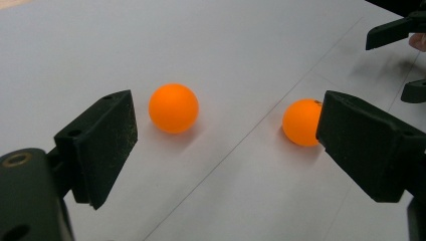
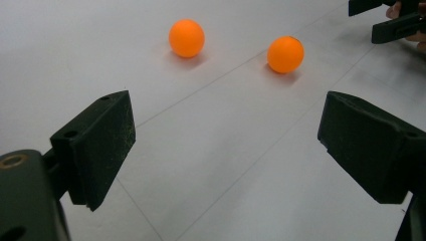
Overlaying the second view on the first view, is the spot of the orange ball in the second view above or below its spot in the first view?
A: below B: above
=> B
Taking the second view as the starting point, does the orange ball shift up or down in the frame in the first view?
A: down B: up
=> A
